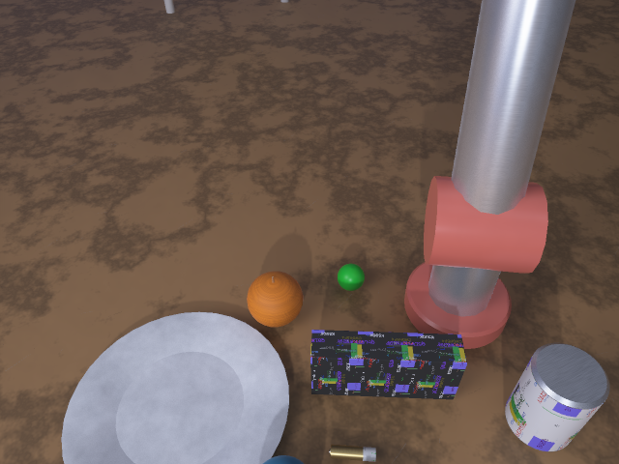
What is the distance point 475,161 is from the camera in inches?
19.60

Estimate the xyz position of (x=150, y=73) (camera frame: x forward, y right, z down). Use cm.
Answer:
(123.6, -41.3, -41.0)

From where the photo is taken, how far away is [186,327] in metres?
0.647

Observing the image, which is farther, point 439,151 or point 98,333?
point 439,151

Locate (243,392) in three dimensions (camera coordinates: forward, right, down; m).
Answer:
(0.585, -0.081, 0.198)

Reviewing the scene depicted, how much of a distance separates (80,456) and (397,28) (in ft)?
4.406

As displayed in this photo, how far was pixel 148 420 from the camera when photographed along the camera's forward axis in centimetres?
56.2

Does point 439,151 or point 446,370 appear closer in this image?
point 446,370

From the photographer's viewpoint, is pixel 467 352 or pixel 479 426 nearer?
pixel 479 426

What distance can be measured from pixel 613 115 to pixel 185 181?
925 mm

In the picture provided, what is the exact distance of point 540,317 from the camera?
0.662 m

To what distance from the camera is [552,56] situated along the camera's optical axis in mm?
439

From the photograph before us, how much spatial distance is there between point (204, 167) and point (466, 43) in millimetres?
862

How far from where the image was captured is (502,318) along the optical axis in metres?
0.620

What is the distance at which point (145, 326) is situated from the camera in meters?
0.646

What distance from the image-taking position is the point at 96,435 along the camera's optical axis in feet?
1.787

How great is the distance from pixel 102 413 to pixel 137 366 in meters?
0.068
